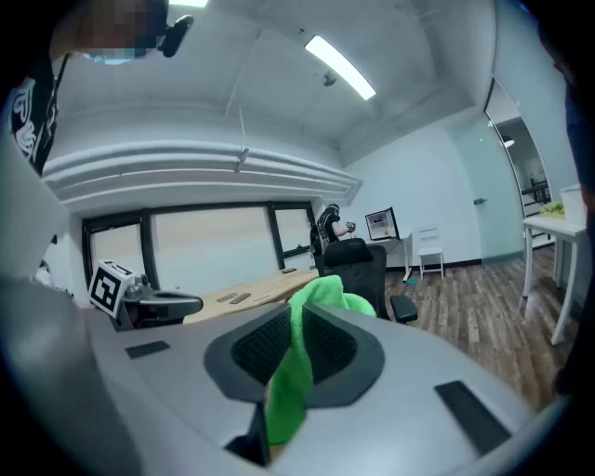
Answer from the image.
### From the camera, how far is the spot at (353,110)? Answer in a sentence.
From the viewpoint of this photo, the spot at (353,110) is 2.08 m away.

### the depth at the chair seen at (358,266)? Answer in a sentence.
The range from the camera to the chair seen at (358,266) is 0.92 m.

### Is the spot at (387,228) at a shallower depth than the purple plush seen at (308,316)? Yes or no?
I'd need a view that shows the purple plush, and this one doesn't.

